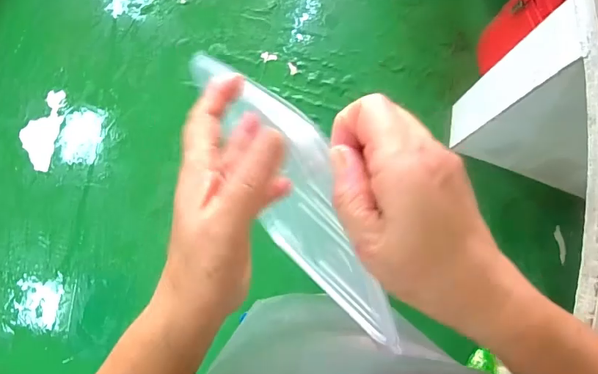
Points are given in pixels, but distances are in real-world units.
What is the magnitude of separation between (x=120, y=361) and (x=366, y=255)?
150mm

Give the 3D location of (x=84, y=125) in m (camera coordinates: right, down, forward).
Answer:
(-0.706, -0.228, 1.380)

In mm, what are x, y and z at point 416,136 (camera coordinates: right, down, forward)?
(54, -25, 204)

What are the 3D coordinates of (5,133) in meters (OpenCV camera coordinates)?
(-1.041, -0.240, 1.370)

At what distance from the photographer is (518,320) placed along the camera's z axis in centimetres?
19.8

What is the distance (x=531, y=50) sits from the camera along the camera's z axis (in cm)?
93.2

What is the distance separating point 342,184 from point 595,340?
0.177 m

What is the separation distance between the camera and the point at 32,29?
1458 mm

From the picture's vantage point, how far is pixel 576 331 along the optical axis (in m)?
0.212

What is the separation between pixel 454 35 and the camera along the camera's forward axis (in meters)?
1.715

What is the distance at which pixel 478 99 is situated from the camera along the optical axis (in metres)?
1.240

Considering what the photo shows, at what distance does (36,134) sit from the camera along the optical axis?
1359 millimetres

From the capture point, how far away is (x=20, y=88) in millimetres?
1388

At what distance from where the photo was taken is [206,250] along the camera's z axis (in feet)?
0.684
